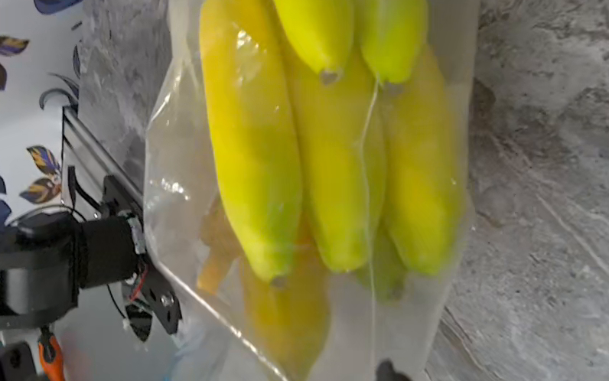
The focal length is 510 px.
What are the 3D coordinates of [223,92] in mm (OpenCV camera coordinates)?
(-28, -31, 169)

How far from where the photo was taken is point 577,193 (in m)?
0.217

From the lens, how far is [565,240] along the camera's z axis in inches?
8.78

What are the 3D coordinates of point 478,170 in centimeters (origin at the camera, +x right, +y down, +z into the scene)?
(7.4, -1.0, 24.5)

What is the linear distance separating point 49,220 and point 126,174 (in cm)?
12.4

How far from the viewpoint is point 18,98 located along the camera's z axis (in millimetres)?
681

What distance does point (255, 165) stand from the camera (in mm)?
166

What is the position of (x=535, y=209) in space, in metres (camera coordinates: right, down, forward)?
(0.090, 0.005, 0.229)

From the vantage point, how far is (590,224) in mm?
216

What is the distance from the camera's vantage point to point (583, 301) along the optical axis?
222mm

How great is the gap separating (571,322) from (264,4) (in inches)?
6.48

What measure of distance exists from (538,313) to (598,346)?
0.86 inches

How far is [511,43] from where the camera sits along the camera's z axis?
0.738ft

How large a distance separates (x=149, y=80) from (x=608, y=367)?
419mm

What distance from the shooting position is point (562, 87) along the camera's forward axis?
0.703 ft

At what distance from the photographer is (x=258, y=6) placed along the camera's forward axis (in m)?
0.175
